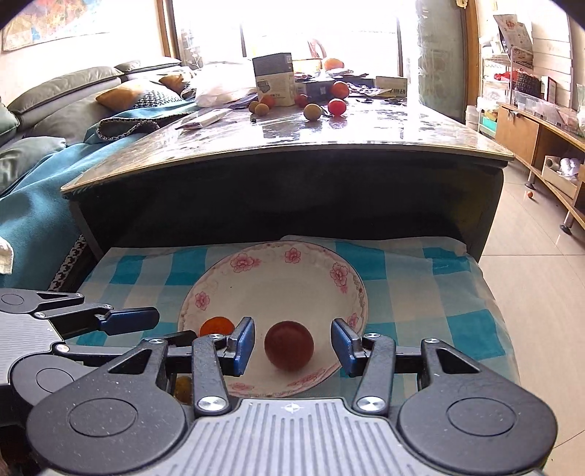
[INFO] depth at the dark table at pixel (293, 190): 11.6 inches
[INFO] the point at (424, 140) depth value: 9.5 inches
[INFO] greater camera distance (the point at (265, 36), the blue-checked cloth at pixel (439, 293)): the point at (265, 36)
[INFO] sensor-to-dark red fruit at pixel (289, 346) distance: 8.1 inches
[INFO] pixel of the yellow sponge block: no yellow sponge block visible
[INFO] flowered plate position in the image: (351, 293)
